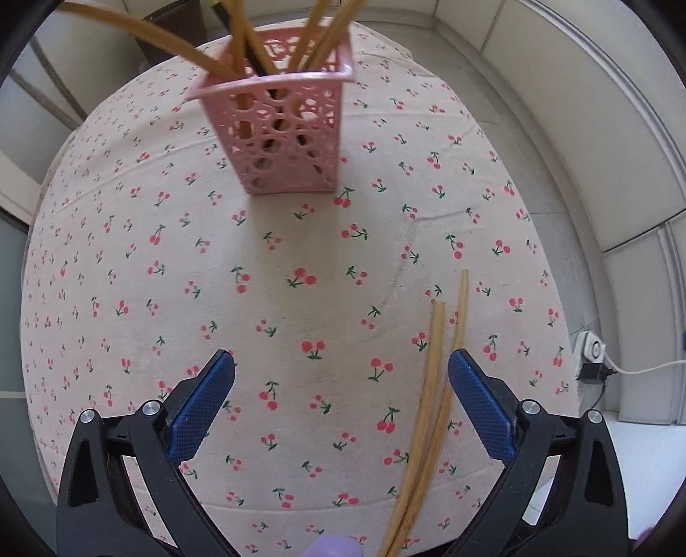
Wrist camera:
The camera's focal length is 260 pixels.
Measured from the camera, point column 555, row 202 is 51 cm away.
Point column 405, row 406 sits 15 cm from the camera.
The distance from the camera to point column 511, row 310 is 17 cm.
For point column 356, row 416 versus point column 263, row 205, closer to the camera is point column 356, row 416.
